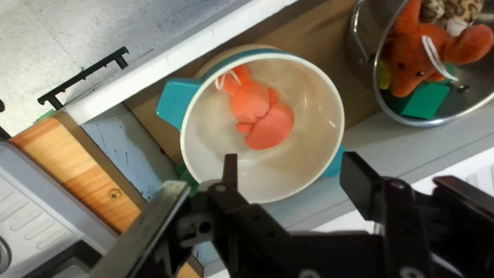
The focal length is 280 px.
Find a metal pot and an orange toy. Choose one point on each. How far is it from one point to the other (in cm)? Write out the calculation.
Metal pot: at (376, 12), depth ≈ 19.9 cm
Orange toy: at (264, 118), depth ≈ 22.1 cm
Offset across the image ≈ 10.5 cm
Depth offset = 22.1 − 19.9 = 2.2 cm
Total distance = √(offset across the image² + depth offset²) = √(10.5² + 2.2²) = 10.7 cm
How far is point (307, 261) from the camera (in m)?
0.071
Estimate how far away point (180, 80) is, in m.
0.205
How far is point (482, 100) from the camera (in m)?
0.235
